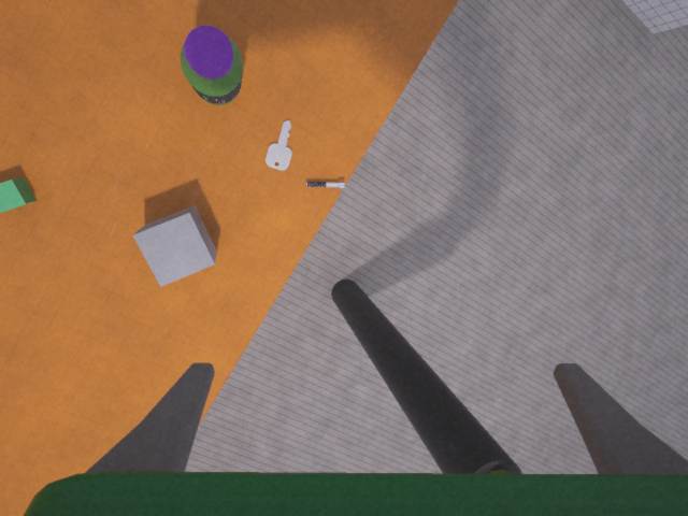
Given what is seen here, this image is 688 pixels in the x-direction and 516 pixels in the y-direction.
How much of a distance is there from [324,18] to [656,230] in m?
1.647

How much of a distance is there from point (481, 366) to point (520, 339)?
6.81 inches

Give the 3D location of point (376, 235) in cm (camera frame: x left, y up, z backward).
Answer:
(-10.0, 6.7, -133.6)

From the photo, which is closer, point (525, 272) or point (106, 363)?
point (106, 363)

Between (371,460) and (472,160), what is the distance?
42.07 inches

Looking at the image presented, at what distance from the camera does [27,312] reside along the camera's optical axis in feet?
1.342

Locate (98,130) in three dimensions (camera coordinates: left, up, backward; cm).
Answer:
(21.7, 11.3, -38.7)

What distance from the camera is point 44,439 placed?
44.1 centimetres

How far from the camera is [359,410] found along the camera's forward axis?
4.827ft

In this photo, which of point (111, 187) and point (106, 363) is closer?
point (111, 187)

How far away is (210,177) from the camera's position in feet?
1.373

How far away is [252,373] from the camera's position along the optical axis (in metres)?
1.349

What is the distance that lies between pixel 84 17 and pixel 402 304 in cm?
117.8

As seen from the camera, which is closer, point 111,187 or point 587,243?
point 111,187

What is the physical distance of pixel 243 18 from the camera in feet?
1.289

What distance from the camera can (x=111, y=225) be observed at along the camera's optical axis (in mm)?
408

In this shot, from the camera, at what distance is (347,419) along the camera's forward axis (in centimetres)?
146.9
